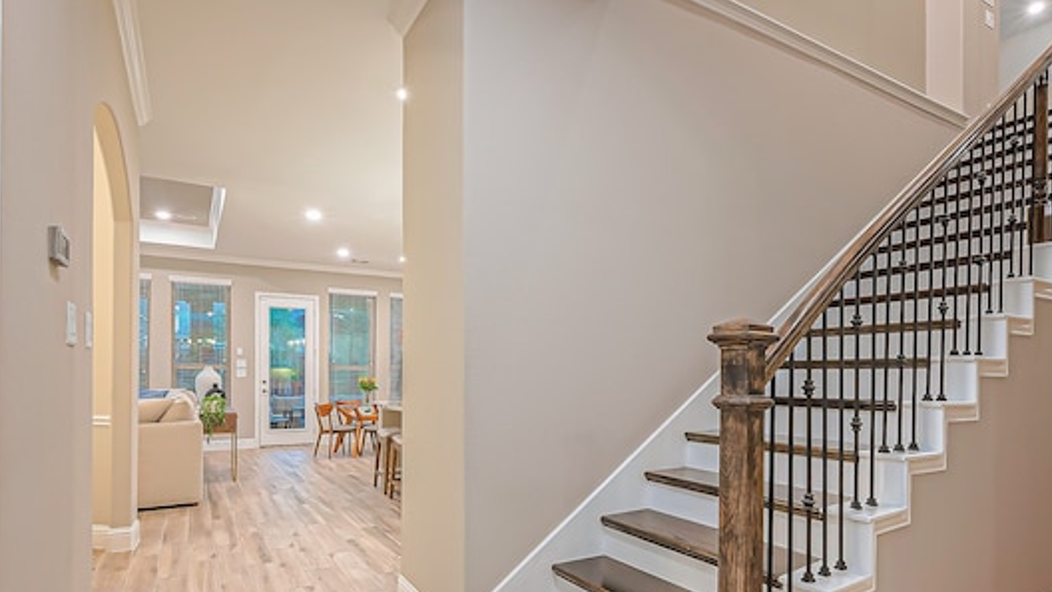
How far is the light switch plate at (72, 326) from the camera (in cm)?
206.2
